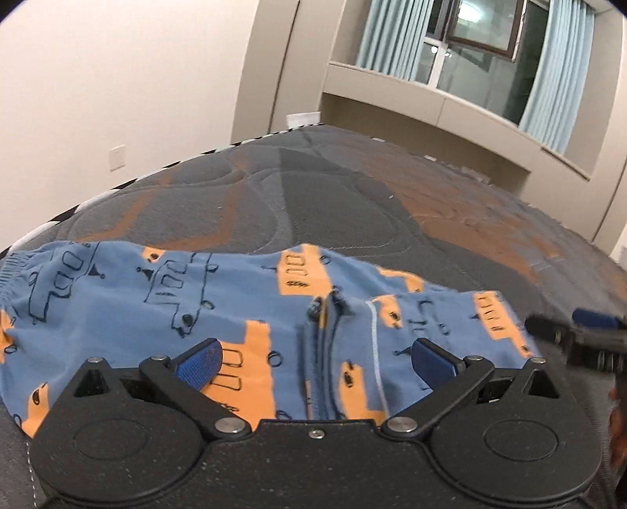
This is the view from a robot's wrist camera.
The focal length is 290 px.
3D distance between the point at (278, 333) and the point at (436, 163) (centimeters):
111.0
the point at (436, 163)-the point at (519, 87) closer to camera:
point at (436, 163)
range delta the point at (437, 299) minus the point at (278, 333) (centimeters):
4.5
